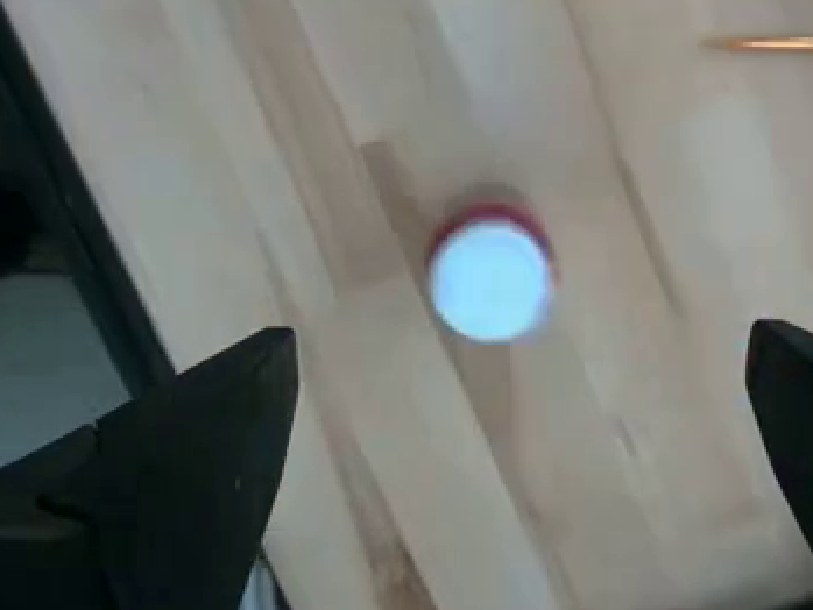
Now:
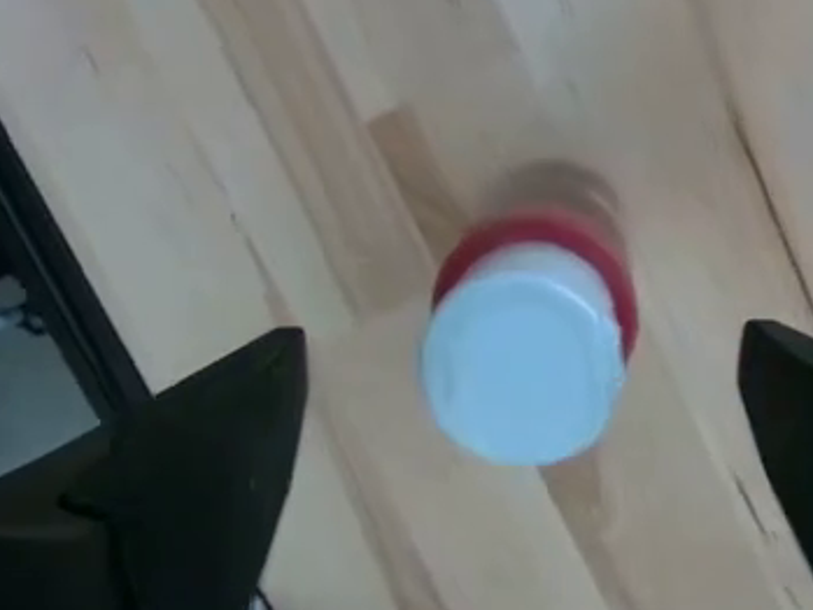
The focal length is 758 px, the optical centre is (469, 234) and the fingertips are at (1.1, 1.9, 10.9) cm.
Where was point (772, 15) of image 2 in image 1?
[642, 88]
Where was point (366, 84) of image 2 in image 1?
[360, 122]
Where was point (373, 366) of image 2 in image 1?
[354, 331]
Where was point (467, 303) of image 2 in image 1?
[457, 257]
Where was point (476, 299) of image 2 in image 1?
[464, 254]
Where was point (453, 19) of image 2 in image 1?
[427, 82]
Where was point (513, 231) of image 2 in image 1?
[479, 213]
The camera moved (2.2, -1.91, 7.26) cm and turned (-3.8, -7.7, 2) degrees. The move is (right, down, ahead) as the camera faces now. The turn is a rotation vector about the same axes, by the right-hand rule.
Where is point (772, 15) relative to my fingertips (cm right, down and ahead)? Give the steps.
Match in image 1: (642, 88)
Lens distortion: small, but there's too little parallax to triangulate reliably
Depth by eye ~ 17.5 cm
Right of the camera = (x - centre x) * depth / focal length = (772 - 469) * 17.5 / 758 = 7.0 cm
Down from the camera = (y - centre y) * depth / focal length = (15 - 234) * 17.5 / 758 = -5.1 cm
From the fingertips = (right, down, depth) - fingertips = (7.0, -5.1, 17.5) - (1.1, 1.9, 10.9) = (5.9, -7.0, 6.6) cm
Between the fingers? no
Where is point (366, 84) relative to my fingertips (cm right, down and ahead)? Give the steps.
Match in image 1: (360, 122)
Lens distortion: small
Corrected for the turn = (360, 122) rotated by (3.8, 7.7, -2) degrees = (457, 74)
Shift in x = 457 - 366 = 91 px
Pixels from centre = 457 - 469 = -12 px
Depth = (focal length * move right - pixels from centre * move ahead) / shift = (758 * 2.2 - (-12) * 7.26) / 91 = (1667.6 - (-87.12)) / 91 = 1754.72 / 91 = 19.3 cm
Right of the camera = (x - centre x) * depth / focal length = (366 - 469) * 19.3 / 758 = -2.6 cm
Down from the camera = (y - centre y) * depth / focal length = (84 - 234) * 19.3 / 758 = -3.8 cm
From the fingertips = (right, down, depth) - fingertips = (-2.6, -3.8, 19.3) - (1.1, 1.9, 10.9) = (-3.7, -5.7, 8.4) cm
Between the fingers? no
